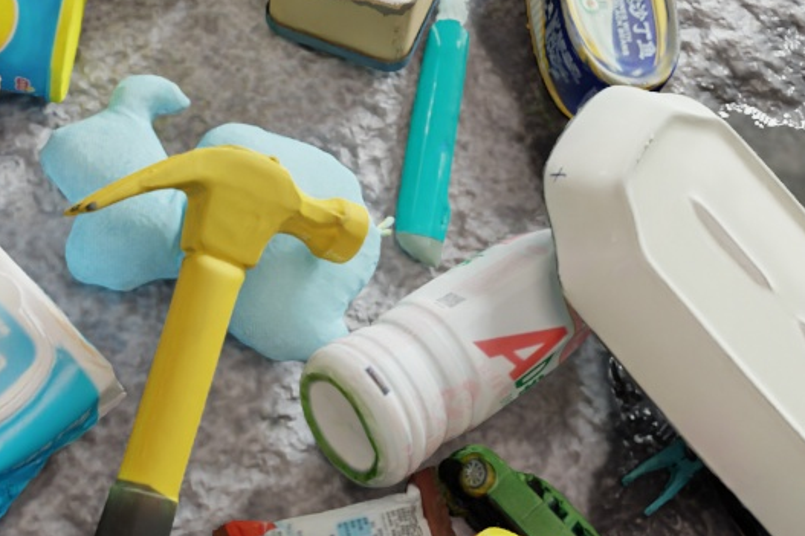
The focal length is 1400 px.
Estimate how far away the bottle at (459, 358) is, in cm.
66.7
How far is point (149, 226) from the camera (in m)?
0.64
